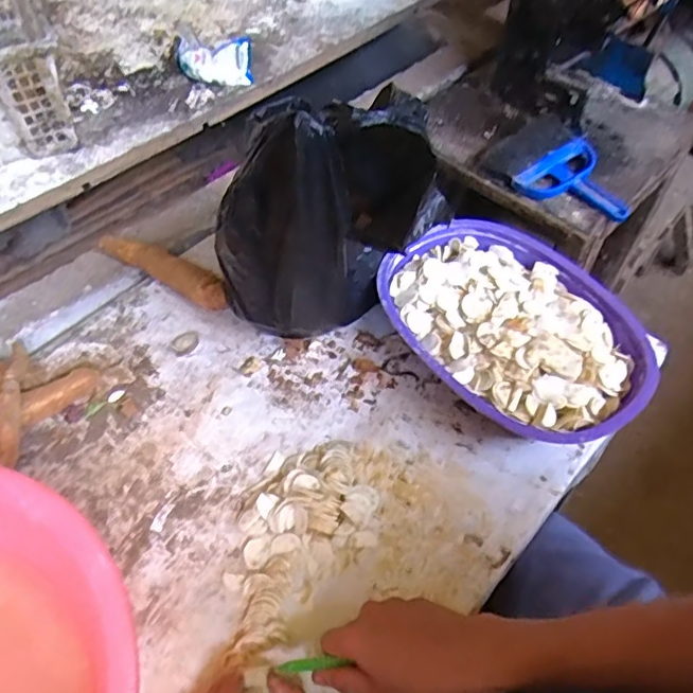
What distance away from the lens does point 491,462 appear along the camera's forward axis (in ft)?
1.97

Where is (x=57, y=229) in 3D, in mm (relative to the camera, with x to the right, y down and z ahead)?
(-785, -318, 1611)

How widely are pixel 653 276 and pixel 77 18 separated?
1410mm

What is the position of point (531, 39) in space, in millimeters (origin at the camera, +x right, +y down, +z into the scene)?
(275, -457, 883)

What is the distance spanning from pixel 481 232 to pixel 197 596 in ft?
1.65

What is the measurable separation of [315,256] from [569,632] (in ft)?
1.17

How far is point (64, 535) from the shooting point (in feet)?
1.51

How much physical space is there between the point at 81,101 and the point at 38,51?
22.0 centimetres

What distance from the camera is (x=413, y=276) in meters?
0.67

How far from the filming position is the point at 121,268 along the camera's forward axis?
77.2cm

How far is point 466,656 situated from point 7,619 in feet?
1.30

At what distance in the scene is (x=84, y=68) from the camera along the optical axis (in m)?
1.02

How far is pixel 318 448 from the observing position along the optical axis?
24.29 inches

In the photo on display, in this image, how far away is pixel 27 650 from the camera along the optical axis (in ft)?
1.66

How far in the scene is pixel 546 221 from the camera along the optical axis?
81.2 cm

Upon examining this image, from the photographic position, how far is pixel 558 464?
601 millimetres

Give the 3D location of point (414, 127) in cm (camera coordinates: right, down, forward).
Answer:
(5.4, -17.4, 47.2)

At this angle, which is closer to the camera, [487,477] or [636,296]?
[487,477]

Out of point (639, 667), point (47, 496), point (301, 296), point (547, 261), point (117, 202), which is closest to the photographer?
point (639, 667)

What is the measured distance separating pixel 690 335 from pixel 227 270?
140.7 centimetres

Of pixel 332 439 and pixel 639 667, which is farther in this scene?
pixel 332 439

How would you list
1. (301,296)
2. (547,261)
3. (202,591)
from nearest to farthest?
1. (202,591)
2. (301,296)
3. (547,261)

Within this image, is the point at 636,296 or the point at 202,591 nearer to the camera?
the point at 202,591
